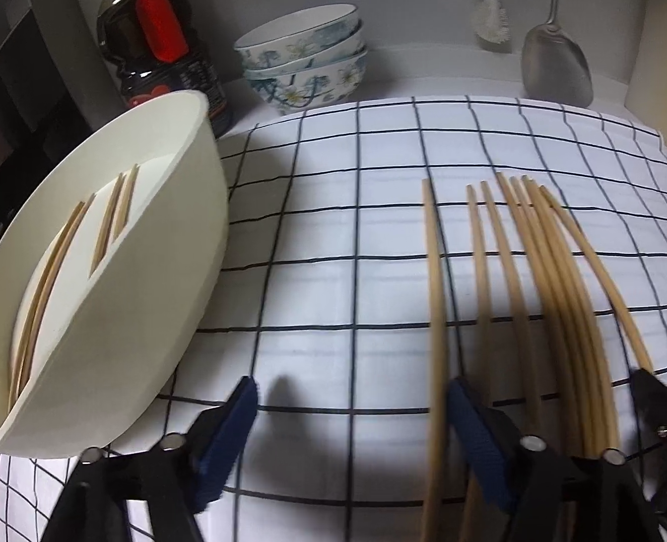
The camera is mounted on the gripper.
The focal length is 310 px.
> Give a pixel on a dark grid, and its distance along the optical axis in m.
(x=352, y=246), 0.17 metres
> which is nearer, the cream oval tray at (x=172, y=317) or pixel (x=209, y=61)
cream oval tray at (x=172, y=317)
